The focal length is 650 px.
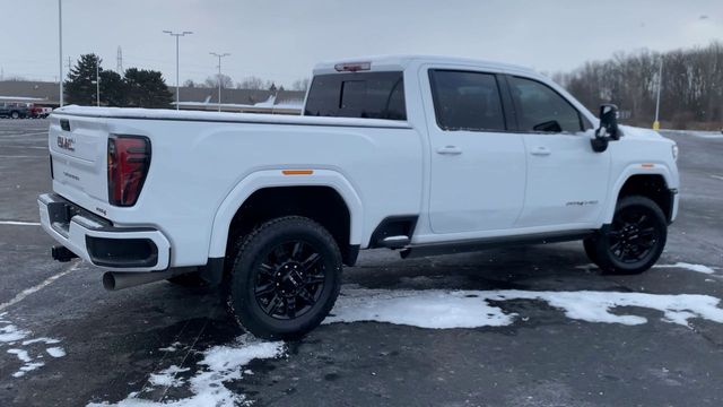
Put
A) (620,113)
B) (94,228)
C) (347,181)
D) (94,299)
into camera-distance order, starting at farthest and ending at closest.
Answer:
(620,113)
(94,299)
(347,181)
(94,228)

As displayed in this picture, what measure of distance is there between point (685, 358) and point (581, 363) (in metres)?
0.76

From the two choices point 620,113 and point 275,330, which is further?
point 620,113

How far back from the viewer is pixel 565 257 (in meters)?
7.73

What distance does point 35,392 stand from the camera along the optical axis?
12.4ft

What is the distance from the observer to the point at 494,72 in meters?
5.68

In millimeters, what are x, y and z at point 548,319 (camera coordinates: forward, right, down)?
(5254, 1510, 935)

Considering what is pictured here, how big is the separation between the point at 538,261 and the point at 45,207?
5.14 metres

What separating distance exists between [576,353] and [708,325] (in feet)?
4.68

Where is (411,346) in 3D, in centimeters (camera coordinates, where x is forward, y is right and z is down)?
(461, 36, 101)

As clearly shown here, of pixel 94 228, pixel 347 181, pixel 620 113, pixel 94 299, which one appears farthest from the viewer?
pixel 620 113

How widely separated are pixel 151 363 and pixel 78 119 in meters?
1.69

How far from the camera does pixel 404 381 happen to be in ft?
13.2

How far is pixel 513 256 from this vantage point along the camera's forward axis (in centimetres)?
769

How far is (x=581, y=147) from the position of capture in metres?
6.00

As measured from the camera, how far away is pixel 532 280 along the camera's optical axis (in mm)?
6504

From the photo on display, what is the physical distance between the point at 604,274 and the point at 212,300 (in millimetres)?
3978

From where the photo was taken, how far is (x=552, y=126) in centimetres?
593

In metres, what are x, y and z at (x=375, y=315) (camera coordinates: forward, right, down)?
(5.25, 0.11, 0.91)

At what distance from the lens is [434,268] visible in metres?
6.94

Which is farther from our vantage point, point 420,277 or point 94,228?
point 420,277

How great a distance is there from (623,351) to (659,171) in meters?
2.72

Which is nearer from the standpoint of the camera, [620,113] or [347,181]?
[347,181]
